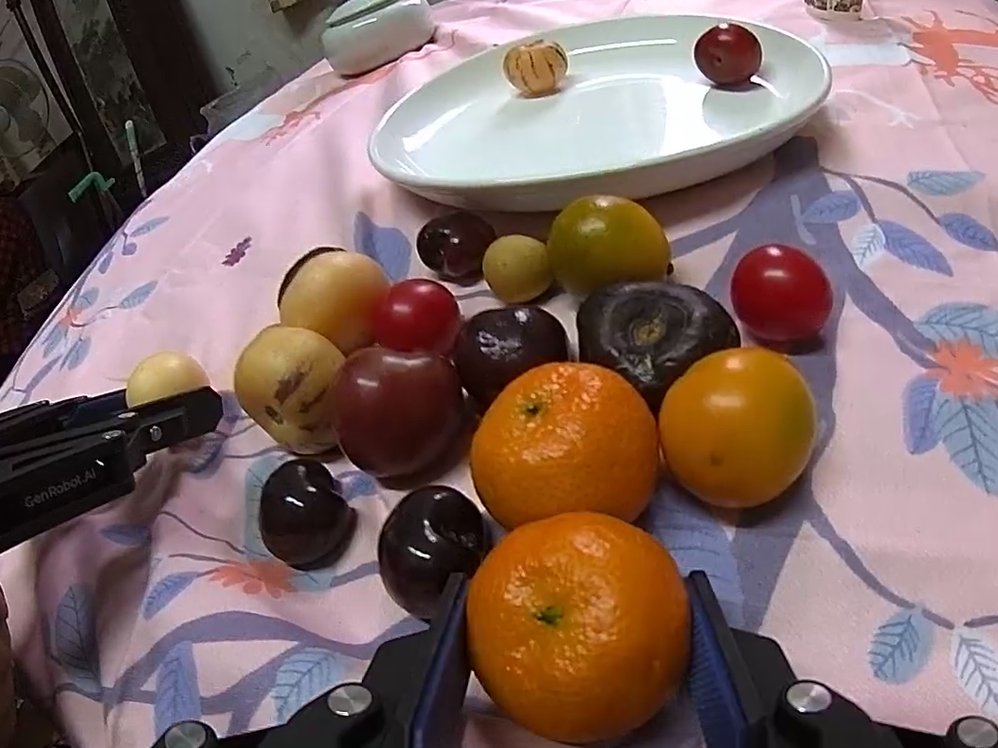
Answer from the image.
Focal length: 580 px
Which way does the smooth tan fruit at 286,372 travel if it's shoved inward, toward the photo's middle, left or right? right
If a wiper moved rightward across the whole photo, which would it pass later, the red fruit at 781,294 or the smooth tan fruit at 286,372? the red fruit
